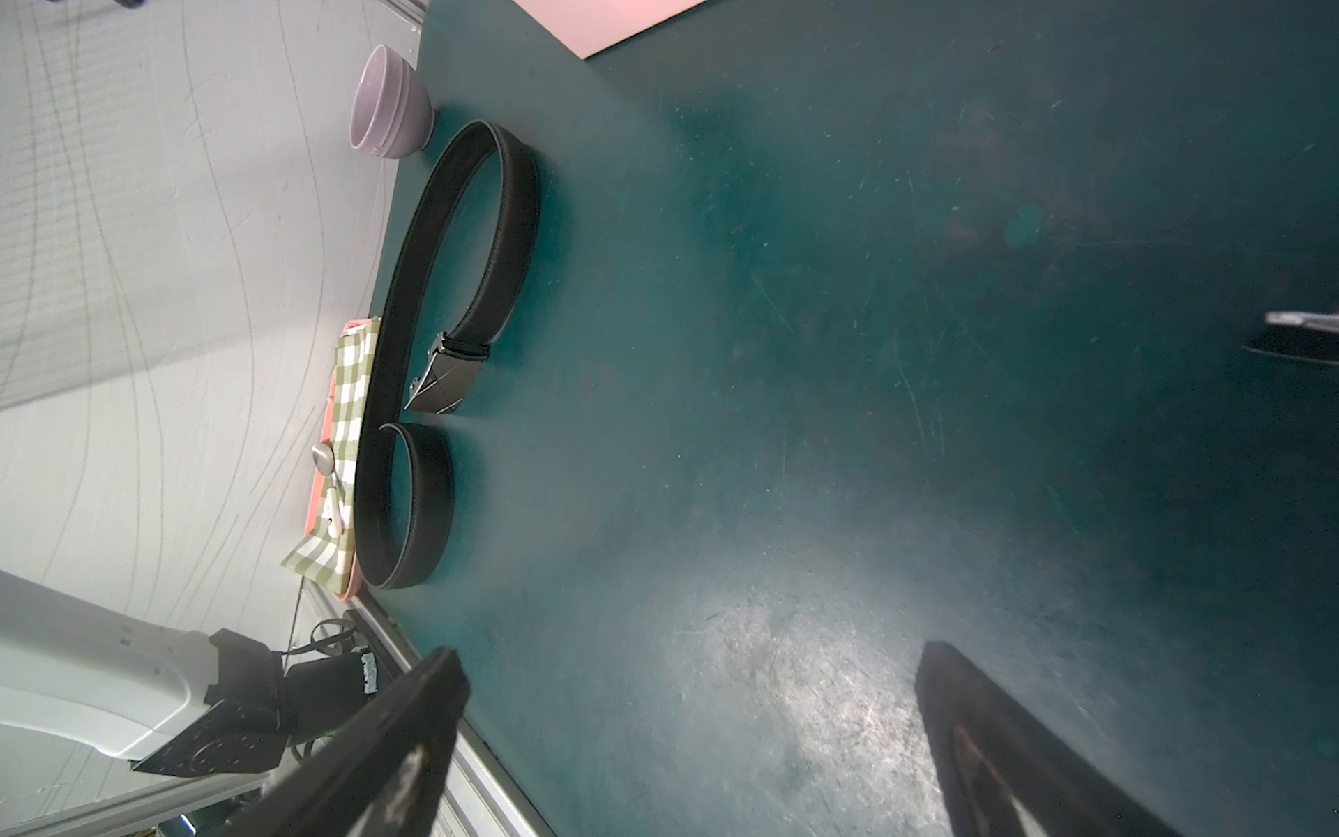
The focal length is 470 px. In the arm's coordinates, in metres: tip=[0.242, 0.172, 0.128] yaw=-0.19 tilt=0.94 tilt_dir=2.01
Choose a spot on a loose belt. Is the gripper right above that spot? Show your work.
Loose belt: at (512, 240)
Spot straight below the gripper: (873, 611)
Offset right in the picture ≈ -0.251 m
Offset up in the picture ≈ 0.243 m
Picture right, in the arm's axes = (cos(yaw), sin(yaw)) = (cos(-0.19), sin(-0.19)) = (0.982, -0.189)
Picture up, in the arm's axes = (-sin(yaw), cos(yaw)) = (0.189, 0.982)
Move = offset right × picture right + offset up × picture up = -0.251 × (0.982, -0.189) + 0.243 × (0.189, 0.982) = (-0.201, 0.286) m
Goal = tip + move = (0.242, 0.172) + (-0.201, 0.286) = (0.041, 0.458) m
Length of the move = √((-0.201)² + 0.286²) = 0.350 m
Lined up (within 0.02 m)? 0.350 ≥ 0.02, so no
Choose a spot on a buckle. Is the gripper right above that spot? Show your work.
Buckle: at (441, 376)
Spot straight below the gripper: (873, 611)
Offset right in the picture ≈ -0.346 m
Offset up in the picture ≈ 0.154 m
Picture right, in the arm's axes = (cos(yaw), sin(yaw)) = (cos(-0.19), sin(-0.19)) = (0.982, -0.189)
Picture up, in the arm's axes = (-sin(yaw), cos(yaw)) = (0.189, 0.982)
Move = offset right × picture right + offset up × picture up = -0.346 × (0.982, -0.189) + 0.154 × (0.189, 0.982) = (-0.311, 0.217) m
Goal = tip + move = (0.242, 0.172) + (-0.311, 0.217) = (-0.069, 0.389) m
Length of the move = √((-0.311)² + 0.217²) = 0.379 m
Lined up (within 0.02 m)? 0.379 ≥ 0.02, so no
